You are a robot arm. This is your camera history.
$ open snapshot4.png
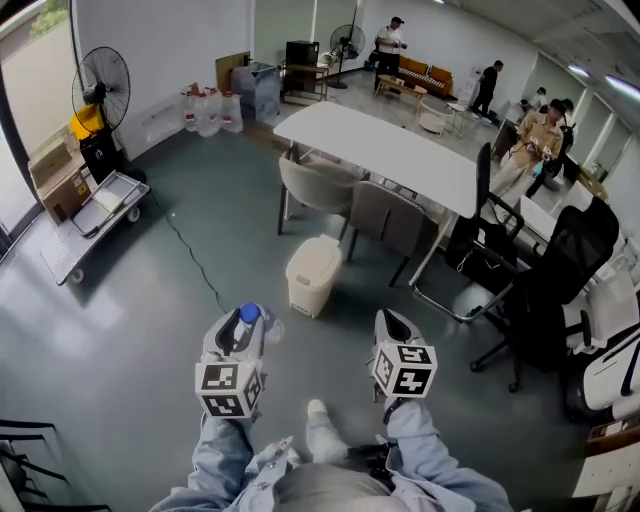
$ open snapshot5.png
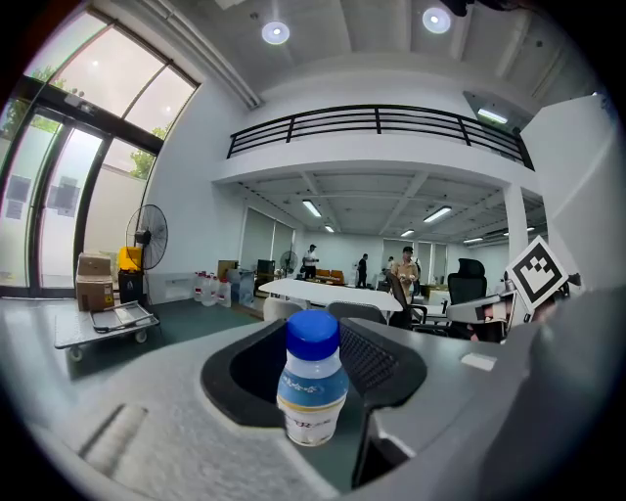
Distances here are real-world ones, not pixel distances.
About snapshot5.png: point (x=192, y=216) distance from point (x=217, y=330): 2.16 m.
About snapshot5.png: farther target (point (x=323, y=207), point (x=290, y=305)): Point (x=323, y=207).
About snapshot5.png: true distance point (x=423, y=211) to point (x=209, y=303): 5.71 m.
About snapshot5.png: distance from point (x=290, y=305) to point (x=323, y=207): 4.07 m.
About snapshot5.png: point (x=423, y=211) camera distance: 3.74 m.
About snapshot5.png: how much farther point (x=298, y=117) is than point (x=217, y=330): 0.77 m.
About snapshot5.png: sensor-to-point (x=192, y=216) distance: 2.38 m.
